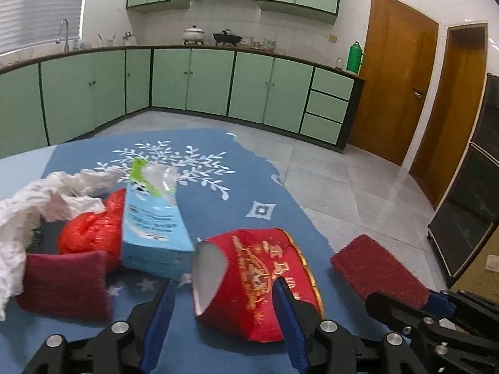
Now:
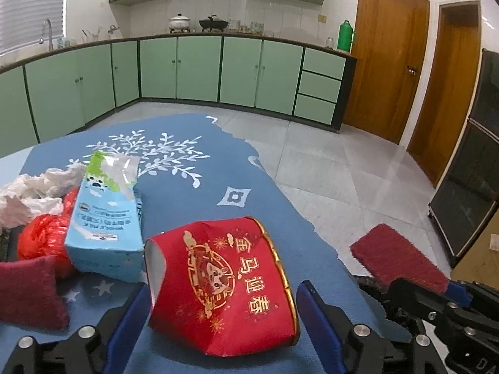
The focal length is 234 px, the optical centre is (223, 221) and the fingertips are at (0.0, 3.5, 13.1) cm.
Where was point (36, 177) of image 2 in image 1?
[71, 176]
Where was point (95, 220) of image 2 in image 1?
[145, 221]
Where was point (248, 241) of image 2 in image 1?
[280, 248]
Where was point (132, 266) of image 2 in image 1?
[180, 265]
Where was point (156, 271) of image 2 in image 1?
[205, 269]
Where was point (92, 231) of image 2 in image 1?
[145, 231]
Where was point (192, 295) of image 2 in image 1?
[242, 289]
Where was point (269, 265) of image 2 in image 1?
[298, 268]
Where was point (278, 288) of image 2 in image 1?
[307, 287]
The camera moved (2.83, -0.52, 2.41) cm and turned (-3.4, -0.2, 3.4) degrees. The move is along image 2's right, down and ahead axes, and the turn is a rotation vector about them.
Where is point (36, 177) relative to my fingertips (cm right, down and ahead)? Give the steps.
In image 1: (71, 176)
Lens distortion: too large to triangulate
Depth ≈ 17.4 cm
Right of the camera ≈ -18.6 cm
Down from the camera ≈ -4.4 cm
Offset = (right, down, depth) − fingertips = (-18.6, -4.4, 17.4) − (0.0, 3.5, 13.1) = (-18.6, -7.9, 4.3) cm
Would the fingertips close on that exact spot? no
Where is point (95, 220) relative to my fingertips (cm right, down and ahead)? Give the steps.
In image 1: (145, 221)
Lens distortion: too large to triangulate
Depth ≈ 13.6 cm
Right of the camera ≈ -8.4 cm
Down from the camera ≈ -0.1 cm
Offset = (right, down, depth) − fingertips = (-8.4, -0.1, 13.6) − (0.0, 3.5, 13.1) = (-8.4, -3.6, 0.5) cm
Would the fingertips close on that exact spot? no
